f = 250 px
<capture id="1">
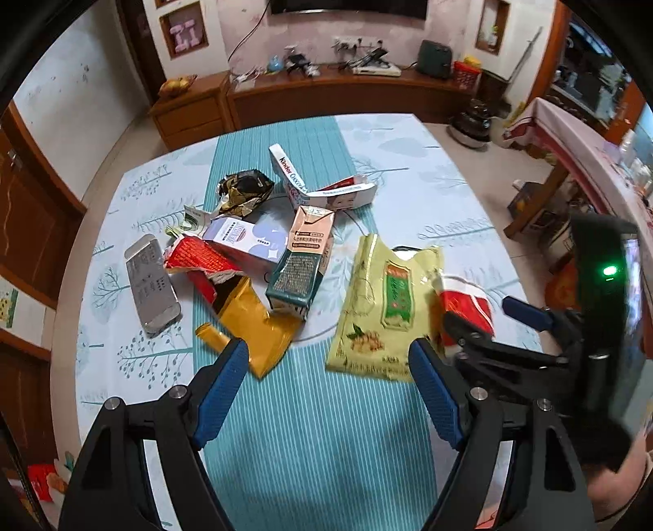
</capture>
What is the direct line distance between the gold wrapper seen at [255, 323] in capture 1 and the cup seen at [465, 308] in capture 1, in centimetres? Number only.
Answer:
19.7
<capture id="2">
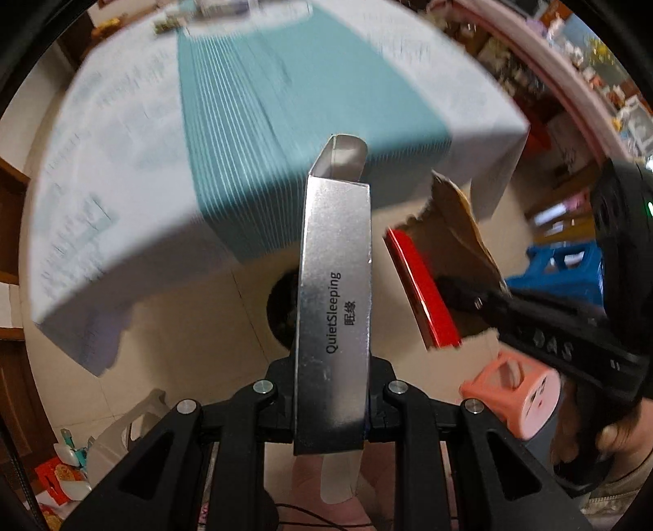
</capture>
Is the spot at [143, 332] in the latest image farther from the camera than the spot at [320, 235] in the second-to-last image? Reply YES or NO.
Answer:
YES
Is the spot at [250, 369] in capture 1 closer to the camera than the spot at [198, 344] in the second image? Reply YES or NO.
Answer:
YES
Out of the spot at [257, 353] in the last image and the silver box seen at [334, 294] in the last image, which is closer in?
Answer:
silver box seen at [334, 294] in the last image
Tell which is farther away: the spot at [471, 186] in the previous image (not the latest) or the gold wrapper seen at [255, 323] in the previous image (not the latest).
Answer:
spot at [471, 186] in the previous image (not the latest)
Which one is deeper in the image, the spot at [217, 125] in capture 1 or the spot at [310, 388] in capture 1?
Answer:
spot at [217, 125] in capture 1
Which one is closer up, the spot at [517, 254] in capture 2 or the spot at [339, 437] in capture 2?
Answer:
spot at [339, 437] in capture 2
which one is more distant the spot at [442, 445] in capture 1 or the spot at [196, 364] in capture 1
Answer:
spot at [196, 364] in capture 1
